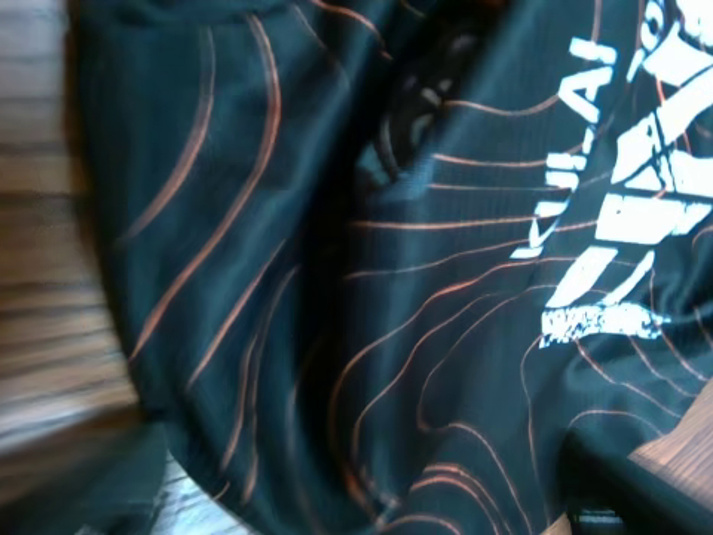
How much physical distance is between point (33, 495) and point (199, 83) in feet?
0.213

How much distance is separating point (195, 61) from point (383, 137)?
3.6 centimetres

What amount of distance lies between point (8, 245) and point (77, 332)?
0.018 meters

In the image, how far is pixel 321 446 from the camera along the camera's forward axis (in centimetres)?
10.2

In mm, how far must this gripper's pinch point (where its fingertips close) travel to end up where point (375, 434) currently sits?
7

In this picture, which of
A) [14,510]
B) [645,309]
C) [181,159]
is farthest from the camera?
[645,309]

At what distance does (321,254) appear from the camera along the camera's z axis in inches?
3.91

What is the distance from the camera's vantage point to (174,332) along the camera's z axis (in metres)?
0.089

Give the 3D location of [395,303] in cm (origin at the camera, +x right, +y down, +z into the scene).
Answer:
(0.8, 0.7, 9.7)

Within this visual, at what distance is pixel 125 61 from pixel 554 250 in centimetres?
9.9

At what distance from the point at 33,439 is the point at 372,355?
63mm

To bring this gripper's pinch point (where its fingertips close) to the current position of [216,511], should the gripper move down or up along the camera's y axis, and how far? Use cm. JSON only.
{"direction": "down", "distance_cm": 2.2}

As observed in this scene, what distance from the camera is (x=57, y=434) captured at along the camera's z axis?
0.292ft

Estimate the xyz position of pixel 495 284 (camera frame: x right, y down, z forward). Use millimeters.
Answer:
(33, 4, 112)

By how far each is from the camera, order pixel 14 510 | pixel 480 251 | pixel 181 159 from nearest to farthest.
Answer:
1. pixel 14 510
2. pixel 181 159
3. pixel 480 251

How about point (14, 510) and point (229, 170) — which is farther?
point (229, 170)

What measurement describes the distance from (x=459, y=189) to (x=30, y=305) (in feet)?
0.264

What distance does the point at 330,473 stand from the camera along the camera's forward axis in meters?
0.103

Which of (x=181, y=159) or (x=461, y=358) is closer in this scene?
(x=181, y=159)

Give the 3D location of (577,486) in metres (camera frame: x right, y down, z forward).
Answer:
(0.037, 0.037, 0.079)

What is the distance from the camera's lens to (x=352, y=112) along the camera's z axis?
0.309 ft

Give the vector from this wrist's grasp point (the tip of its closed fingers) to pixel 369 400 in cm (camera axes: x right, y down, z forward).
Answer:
(0.2, -0.7, 0.4)

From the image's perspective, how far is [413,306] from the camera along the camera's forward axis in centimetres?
10.0

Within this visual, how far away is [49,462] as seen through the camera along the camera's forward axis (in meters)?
0.089

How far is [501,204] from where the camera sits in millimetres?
103

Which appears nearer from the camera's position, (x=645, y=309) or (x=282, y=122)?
(x=282, y=122)

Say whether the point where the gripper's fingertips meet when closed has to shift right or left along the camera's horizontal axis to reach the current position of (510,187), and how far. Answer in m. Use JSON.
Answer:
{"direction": "right", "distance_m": 0.032}
